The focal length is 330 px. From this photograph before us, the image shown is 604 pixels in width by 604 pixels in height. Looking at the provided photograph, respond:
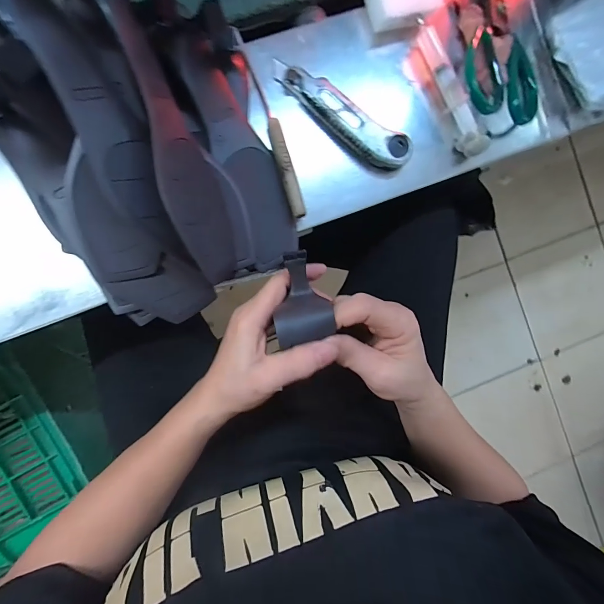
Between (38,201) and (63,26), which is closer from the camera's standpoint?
(63,26)

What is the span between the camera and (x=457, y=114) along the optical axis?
0.349 meters

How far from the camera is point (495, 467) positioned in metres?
0.336

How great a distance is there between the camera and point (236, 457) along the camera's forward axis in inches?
12.17

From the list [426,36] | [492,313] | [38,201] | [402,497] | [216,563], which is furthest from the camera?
[492,313]

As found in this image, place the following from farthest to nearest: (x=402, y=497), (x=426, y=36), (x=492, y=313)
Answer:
1. (x=492, y=313)
2. (x=426, y=36)
3. (x=402, y=497)

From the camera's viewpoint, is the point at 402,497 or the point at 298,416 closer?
the point at 402,497

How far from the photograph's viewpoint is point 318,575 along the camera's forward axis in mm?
196

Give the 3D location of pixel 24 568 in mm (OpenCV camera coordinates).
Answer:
(-221, 212, 263)

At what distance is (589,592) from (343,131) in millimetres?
384

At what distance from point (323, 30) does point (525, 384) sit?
1.399 meters

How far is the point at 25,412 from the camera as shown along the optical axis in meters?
0.536

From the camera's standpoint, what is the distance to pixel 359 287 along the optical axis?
51.6 centimetres

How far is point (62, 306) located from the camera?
0.323 meters

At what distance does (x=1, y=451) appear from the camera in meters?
0.536

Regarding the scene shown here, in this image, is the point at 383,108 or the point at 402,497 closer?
the point at 402,497

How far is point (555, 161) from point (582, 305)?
0.598 metres

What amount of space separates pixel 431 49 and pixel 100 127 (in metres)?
0.328

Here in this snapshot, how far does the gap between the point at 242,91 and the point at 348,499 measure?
37.5 centimetres

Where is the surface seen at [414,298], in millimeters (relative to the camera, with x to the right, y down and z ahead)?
(168, -6, 493)

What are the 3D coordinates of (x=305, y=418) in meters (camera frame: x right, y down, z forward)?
(0.004, 0.123, 0.349)

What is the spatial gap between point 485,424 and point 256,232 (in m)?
1.330

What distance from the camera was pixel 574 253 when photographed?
4.350 ft
